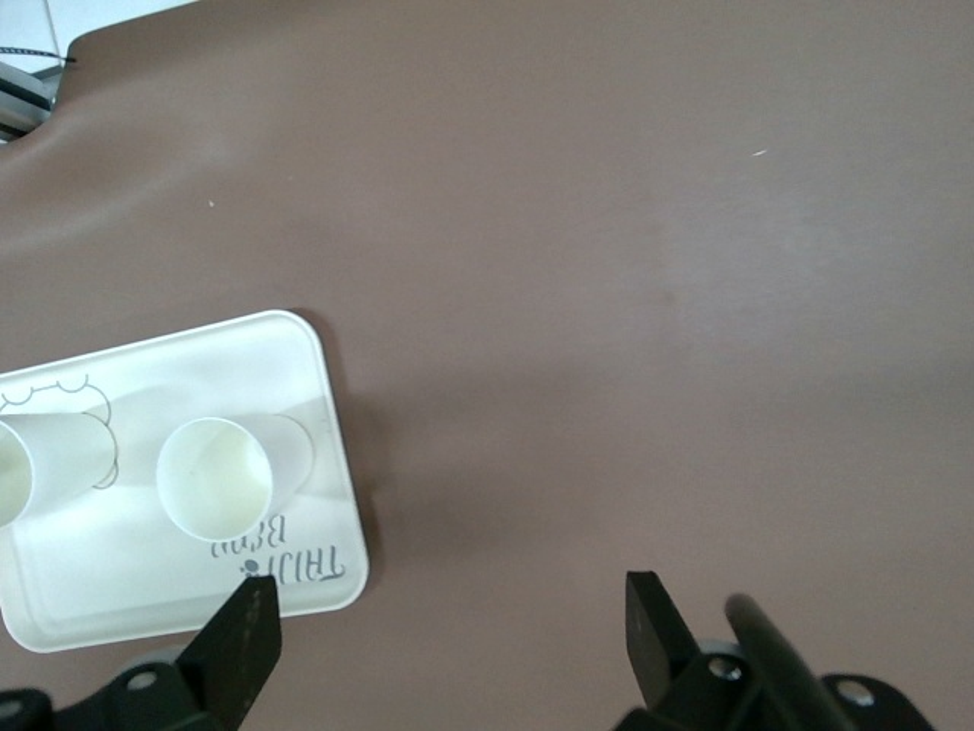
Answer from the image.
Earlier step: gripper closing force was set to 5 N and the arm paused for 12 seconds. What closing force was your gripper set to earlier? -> The gripper closing force was set to 5 N.
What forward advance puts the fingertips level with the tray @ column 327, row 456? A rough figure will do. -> 260 millimetres.
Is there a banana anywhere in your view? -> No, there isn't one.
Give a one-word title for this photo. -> Tableware
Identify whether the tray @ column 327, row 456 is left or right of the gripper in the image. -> Left.
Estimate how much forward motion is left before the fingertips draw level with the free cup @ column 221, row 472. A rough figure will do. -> 237 millimetres.
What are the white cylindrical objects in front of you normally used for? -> Holding drinks
